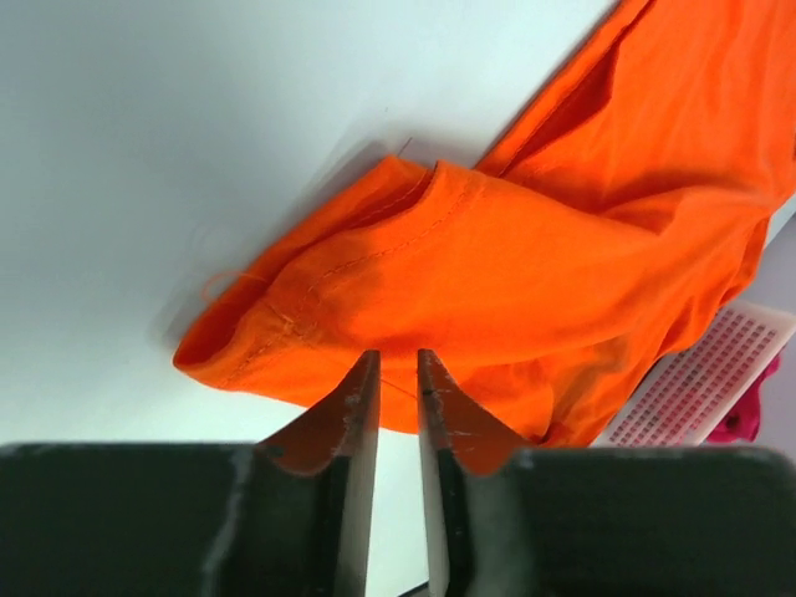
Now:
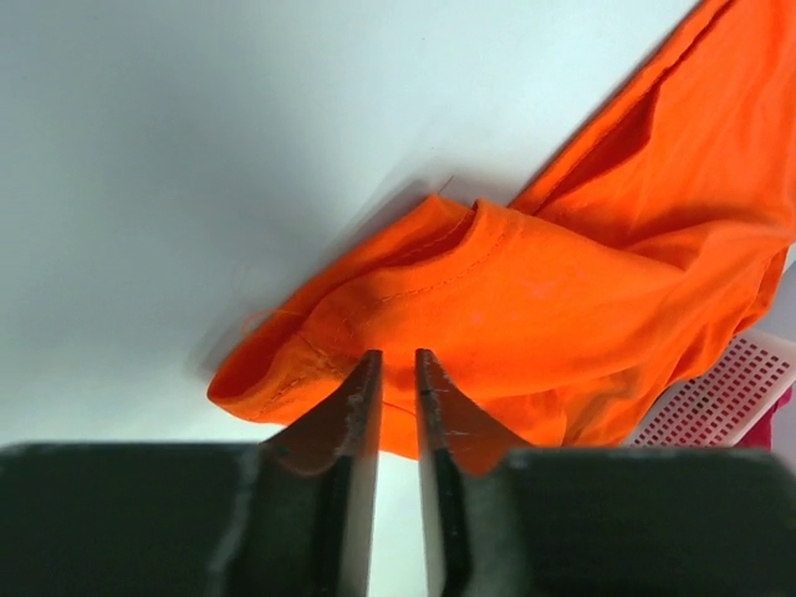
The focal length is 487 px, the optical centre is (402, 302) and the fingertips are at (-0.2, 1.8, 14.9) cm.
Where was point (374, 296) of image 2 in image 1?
[339, 261]
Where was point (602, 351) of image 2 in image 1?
[585, 320]
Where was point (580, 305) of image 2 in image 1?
[553, 269]
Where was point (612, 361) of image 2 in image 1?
[596, 330]
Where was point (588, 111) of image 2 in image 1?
[549, 70]
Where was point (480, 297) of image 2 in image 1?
[448, 260]
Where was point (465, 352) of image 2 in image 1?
[440, 319]
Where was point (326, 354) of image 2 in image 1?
[292, 320]
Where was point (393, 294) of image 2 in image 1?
[358, 258]
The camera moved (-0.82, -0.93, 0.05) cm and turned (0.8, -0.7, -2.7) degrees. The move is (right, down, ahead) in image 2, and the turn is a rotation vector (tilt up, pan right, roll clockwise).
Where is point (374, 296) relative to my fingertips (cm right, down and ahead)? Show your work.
Match in image 1: (339, 261)
Lens distortion: small
With the camera's turn undone = (339, 261) rotated by (-0.8, 0.7, 2.7) degrees = (347, 265)
Shift in y = 265 - 296 = -31 px
Pixels from centre = 265 - 302 = -37 px
Depth = (focal length × move down - pixels from centre × move ahead) / shift = (487 × (-0.93) - (-37) × 0.05) / (-31) = (-452.91 - (-1.85)) / (-31) = -451.06 / (-31) = 14.6 cm
Right of the camera = (x - centre x) × depth / focal length = (374 - 402) × 14.6 / 487 = -0.8 cm
Down from the camera = (y - centre y) × depth / focal length = (296 - 302) × 14.6 / 487 = -0.2 cm
Offset = (right, down, depth) - fingertips = (-0.8, -0.2, 14.6) - (-0.2, 1.8, 14.9) = (-0.6, -2.0, -0.3) cm
Between the fingers? maybe
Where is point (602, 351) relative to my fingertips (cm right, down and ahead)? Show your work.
Match in image 1: (585, 320)
Lens distortion: small
With the camera's turn undone = (585, 320) rotated by (-0.8, 0.7, 2.7) degrees = (591, 336)
Shift in y = 336 - 351 = -15 px
Pixels from centre = 336 - 302 = 34 px
Depth = (focal length × move down - pixels from centre × move ahead) / shift = (487 × (-0.93) - 34 × 0.05) / (-15) = (-452.91 - 1.7) / (-15) = -454.61 / (-15) = 30.3 cm
Right of the camera = (x - centre x) × depth / focal length = (602 - 402) × 30.3 / 487 = 12.4 cm
Down from the camera = (y - centre y) × depth / focal length = (351 - 302) × 30.3 / 487 = 3.0 cm
Offset = (right, down, depth) - fingertips = (12.4, 3.0, 30.3) - (-0.2, 1.8, 14.9) = (12.6, 1.2, 15.4) cm
Between the fingers? no
